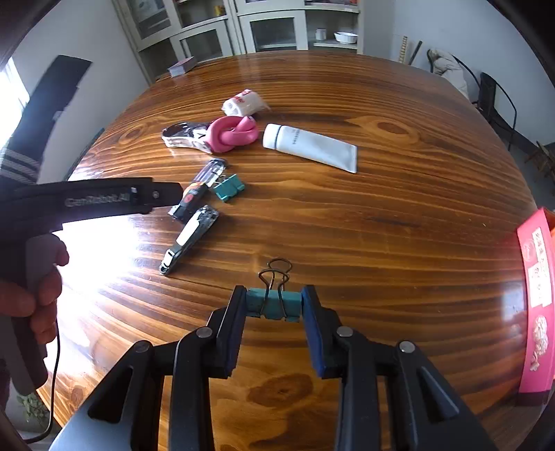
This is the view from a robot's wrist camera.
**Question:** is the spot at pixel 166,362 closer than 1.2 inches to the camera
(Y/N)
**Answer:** N

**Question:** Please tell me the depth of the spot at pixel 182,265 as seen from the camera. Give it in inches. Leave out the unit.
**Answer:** 6.9

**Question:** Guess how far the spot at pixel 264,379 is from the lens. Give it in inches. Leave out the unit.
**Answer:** 5.0

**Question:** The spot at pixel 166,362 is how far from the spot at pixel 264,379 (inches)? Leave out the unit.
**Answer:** 3.5

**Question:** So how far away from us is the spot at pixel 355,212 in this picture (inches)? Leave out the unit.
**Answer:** 7.0

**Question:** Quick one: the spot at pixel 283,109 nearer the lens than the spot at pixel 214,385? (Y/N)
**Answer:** N

